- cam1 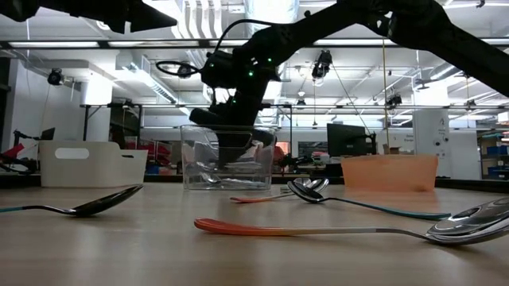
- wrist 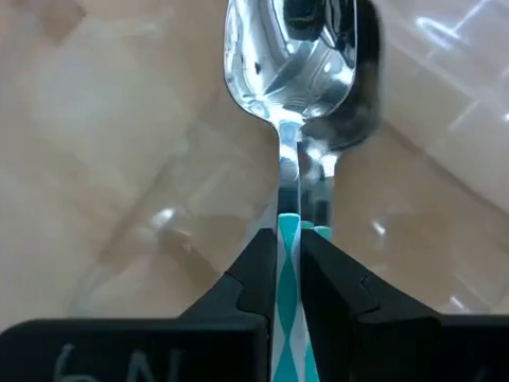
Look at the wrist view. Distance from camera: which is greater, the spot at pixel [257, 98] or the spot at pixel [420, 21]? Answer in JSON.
{"result": "spot at pixel [420, 21]"}

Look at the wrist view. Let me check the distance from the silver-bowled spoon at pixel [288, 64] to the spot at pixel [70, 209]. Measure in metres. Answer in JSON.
{"result_m": 0.121}

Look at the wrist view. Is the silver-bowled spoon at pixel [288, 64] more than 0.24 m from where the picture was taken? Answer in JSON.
{"result": false}

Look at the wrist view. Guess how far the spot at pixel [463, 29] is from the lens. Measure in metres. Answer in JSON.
{"result_m": 0.139}

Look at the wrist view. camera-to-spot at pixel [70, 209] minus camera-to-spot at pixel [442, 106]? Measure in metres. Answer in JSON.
{"result_m": 0.024}

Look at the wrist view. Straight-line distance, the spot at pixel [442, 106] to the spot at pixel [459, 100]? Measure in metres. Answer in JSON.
{"result_m": 0.007}

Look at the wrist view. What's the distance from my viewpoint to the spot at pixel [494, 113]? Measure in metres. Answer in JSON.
{"result_m": 0.137}

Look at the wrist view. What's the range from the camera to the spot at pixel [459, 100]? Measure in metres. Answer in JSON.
{"result_m": 0.139}

